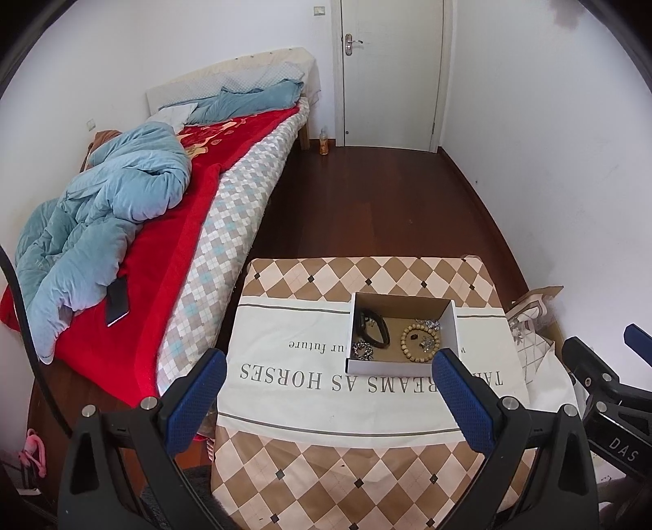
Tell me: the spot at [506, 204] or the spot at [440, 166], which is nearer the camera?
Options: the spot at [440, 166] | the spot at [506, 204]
the spot at [506, 204]

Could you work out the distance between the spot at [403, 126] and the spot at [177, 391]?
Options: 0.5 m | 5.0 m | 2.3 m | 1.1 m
2.3 m

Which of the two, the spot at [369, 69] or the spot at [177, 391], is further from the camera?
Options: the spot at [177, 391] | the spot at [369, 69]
the spot at [369, 69]

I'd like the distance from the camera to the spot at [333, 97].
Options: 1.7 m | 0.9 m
1.7 m

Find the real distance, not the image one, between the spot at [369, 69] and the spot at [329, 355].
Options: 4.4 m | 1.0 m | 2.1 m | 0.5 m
2.1 m

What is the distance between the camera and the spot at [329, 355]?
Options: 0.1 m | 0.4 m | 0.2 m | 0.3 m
0.4 m

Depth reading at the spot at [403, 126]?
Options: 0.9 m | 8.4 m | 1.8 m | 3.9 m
1.8 m

